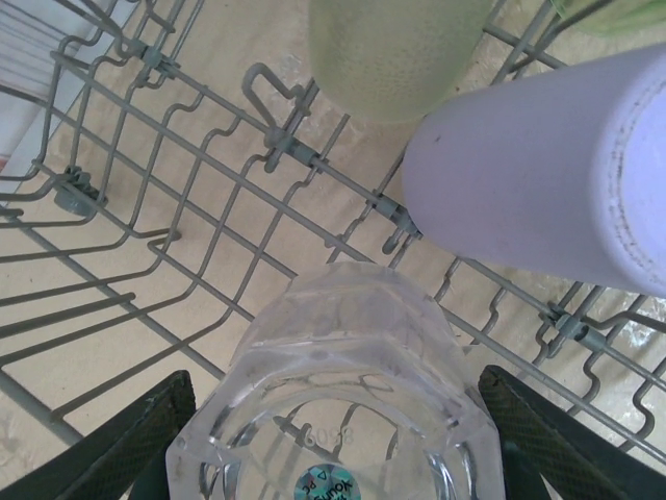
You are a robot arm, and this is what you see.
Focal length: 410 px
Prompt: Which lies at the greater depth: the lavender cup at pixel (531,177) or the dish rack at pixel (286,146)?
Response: The dish rack.

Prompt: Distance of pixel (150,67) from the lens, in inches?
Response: 11.2 in.

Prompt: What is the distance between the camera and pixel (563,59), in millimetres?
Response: 237 mm.

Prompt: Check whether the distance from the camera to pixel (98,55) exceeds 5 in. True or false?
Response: True.

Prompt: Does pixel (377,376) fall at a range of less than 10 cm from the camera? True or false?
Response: True.

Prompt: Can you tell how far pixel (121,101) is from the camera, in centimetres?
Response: 26.6 cm.

